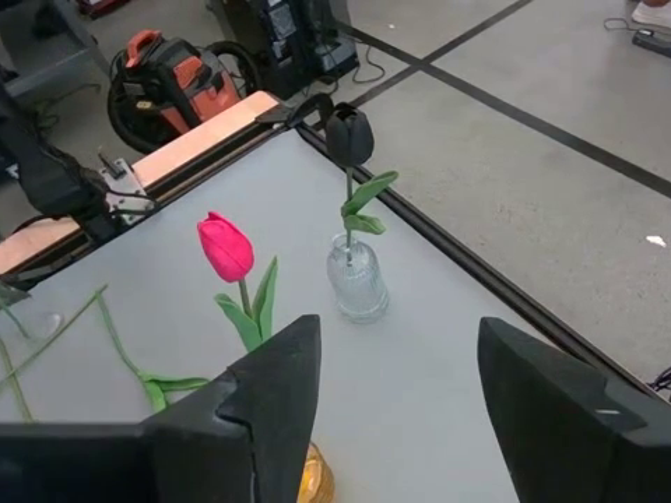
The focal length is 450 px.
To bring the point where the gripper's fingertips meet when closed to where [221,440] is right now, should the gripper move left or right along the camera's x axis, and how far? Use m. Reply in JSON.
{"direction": "left", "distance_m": 0.029}

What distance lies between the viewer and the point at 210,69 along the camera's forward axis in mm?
1934

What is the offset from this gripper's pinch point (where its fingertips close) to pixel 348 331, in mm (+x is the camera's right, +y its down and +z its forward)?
(1, 81, 455)

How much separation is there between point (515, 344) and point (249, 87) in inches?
92.11

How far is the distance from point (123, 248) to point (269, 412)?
0.762 m

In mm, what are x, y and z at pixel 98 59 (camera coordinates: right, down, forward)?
(-1316, -1069, 2579)

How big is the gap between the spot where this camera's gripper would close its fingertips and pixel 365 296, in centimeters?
42.7

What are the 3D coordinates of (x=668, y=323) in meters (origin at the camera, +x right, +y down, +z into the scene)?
(1.013, 0.219, 1.308)

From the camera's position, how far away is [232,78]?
83.83 inches

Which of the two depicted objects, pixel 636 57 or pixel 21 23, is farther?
pixel 21 23

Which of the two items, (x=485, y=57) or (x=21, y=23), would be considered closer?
(x=485, y=57)

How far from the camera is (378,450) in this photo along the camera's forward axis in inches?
18.48

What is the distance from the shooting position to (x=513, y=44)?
2.320 metres

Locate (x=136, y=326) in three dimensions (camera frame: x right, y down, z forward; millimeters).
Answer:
(-278, 105, 646)

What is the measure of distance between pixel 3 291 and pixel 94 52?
2.413 m

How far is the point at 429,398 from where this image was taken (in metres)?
0.490

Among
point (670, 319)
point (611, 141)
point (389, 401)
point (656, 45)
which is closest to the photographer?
point (389, 401)

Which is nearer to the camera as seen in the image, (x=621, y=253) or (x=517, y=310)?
(x=517, y=310)

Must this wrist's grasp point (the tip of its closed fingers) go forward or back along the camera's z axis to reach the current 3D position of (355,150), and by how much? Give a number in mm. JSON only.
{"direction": "forward", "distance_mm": 205}

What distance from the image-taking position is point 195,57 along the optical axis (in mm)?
1887

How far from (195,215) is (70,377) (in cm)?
29.2

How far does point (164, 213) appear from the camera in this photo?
77.5 cm

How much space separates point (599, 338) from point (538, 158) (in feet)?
2.653

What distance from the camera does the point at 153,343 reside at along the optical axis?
62.1 centimetres

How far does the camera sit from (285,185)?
748 millimetres

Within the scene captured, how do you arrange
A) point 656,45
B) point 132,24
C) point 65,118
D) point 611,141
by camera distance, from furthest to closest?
point 132,24 > point 65,118 > point 656,45 > point 611,141

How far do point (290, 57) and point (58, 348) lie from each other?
2.036 m
